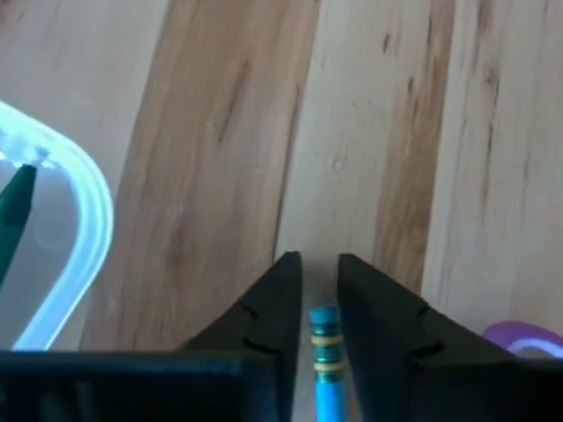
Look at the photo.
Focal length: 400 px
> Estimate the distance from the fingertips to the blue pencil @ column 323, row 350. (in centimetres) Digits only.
2.0
